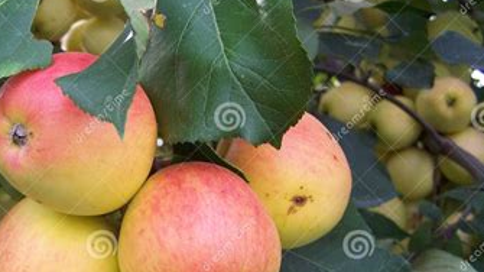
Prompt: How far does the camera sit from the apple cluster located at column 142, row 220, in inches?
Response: 20.9 inches.

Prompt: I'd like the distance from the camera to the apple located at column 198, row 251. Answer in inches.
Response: 20.6 inches.

